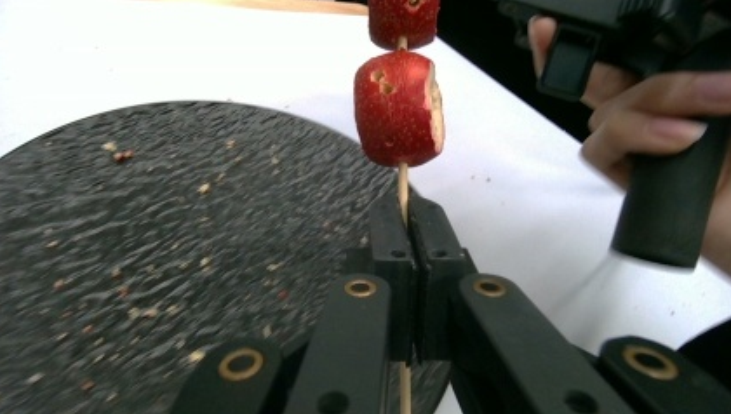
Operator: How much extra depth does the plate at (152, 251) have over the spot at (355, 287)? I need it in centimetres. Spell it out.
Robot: Nine centimetres.
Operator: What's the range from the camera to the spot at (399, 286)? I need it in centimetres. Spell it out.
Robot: Eight centimetres.
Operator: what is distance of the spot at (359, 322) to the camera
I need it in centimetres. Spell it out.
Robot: Six centimetres.
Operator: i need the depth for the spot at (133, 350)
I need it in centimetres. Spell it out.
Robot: Thirteen centimetres.
